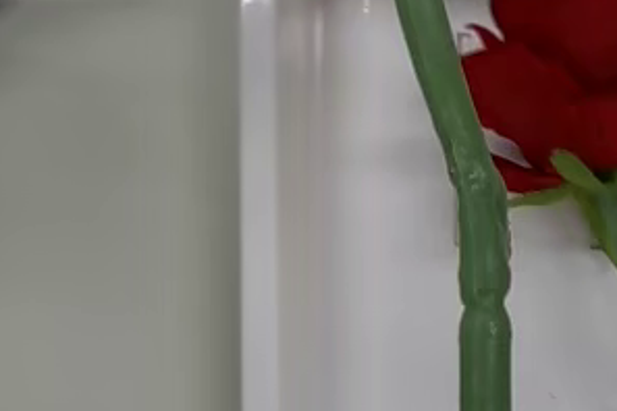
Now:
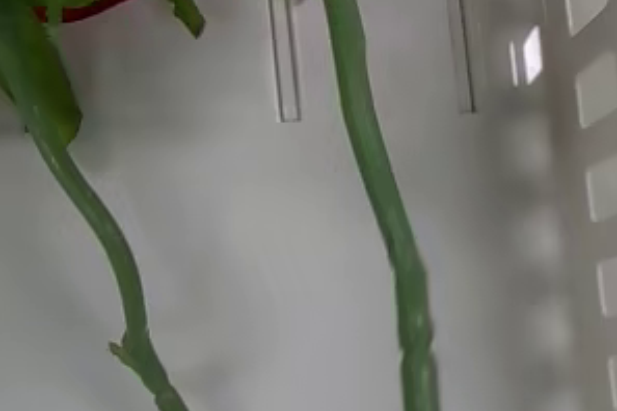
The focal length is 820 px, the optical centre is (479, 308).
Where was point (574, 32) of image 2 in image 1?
out of view
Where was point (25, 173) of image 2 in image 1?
[588, 276]
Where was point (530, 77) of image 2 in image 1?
out of view
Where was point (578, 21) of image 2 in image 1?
out of view
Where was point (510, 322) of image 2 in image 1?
out of view
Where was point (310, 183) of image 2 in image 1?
out of view
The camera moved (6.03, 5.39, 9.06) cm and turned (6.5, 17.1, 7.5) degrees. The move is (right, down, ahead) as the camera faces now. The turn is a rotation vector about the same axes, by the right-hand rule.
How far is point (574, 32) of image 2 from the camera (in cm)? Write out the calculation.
Match in image 1: out of view, so can't triangulate
Estimated depth ≈ 21.2 cm
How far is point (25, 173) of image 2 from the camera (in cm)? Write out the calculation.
Match in image 1: (588, 276)
Lens distortion: small
Without the rotation = (588, 276) rotated by (-6.5, -17.1, -7.5) degrees = (343, 372)
Disparity in x = 343 - 25 = 318 px
Pixels from centre = 343 - 479 = -136 px
Depth = (focal length × move right - pixels from centre × move ahead) / disparity = (820 × 6.03 - (-136) × 9.06) / 318 = (4944.6 - (-1232.16)) / 318 = 6176.76 / 318 = 19.4 cm
